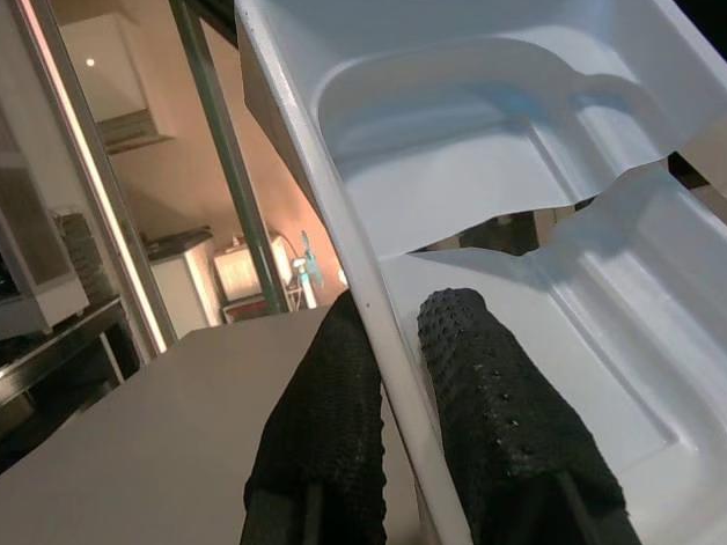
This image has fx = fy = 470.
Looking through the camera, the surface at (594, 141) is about 15.0 cm away.
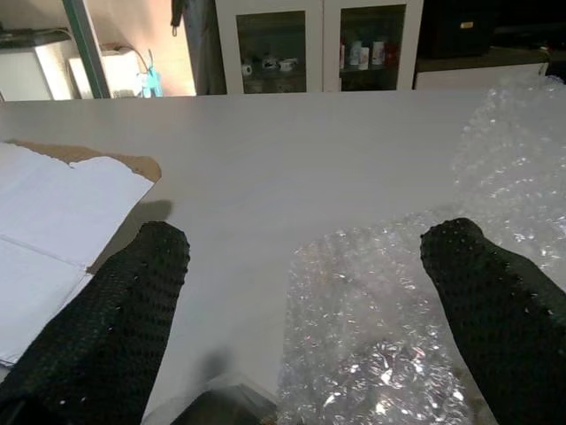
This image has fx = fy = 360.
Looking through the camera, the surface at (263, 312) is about 17.6 cm away.
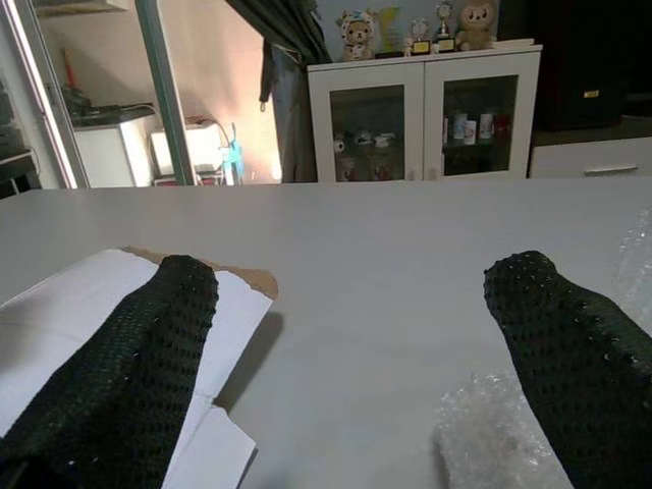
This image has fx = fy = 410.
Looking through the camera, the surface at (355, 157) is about 126.7 cm away.
